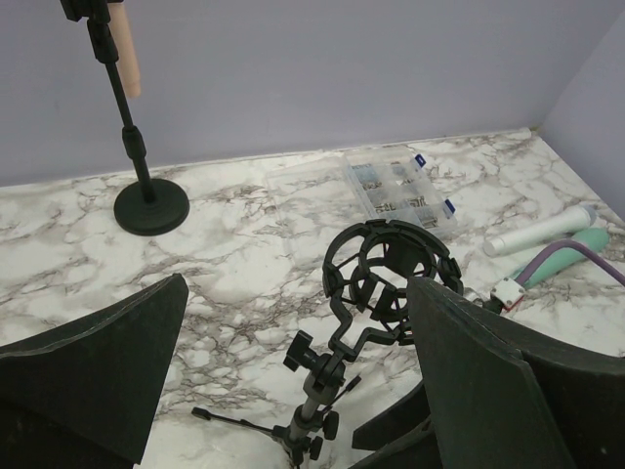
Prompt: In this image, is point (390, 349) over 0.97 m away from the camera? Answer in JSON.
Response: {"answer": false}

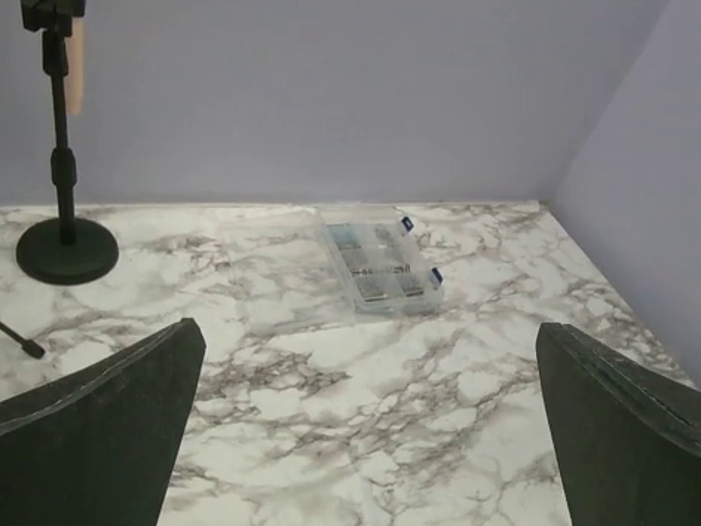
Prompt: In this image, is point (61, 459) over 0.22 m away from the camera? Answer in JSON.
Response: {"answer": false}

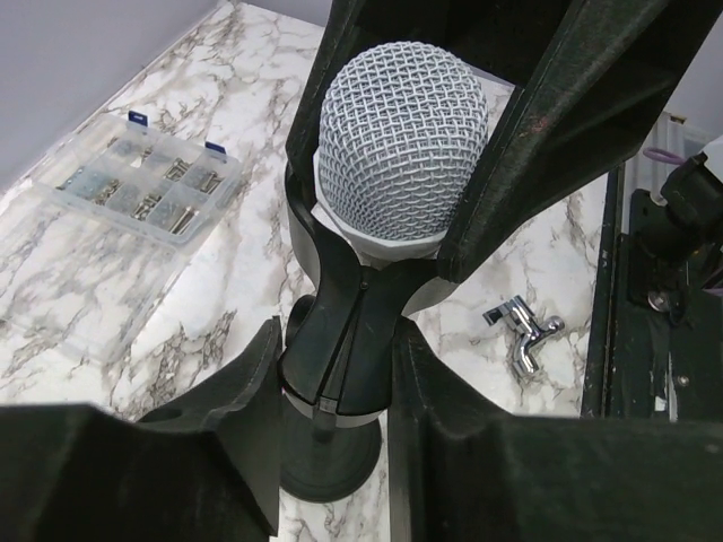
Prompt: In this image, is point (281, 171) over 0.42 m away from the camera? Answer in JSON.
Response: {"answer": true}

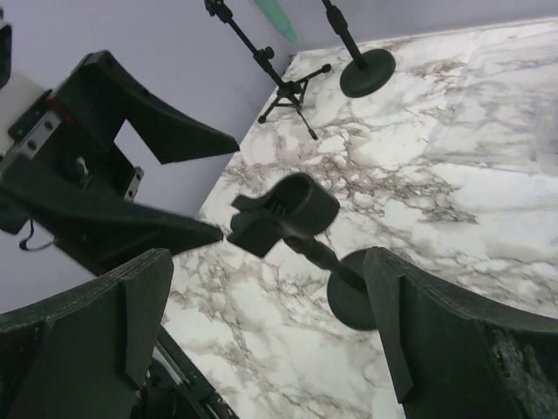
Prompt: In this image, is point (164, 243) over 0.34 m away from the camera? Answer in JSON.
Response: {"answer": false}

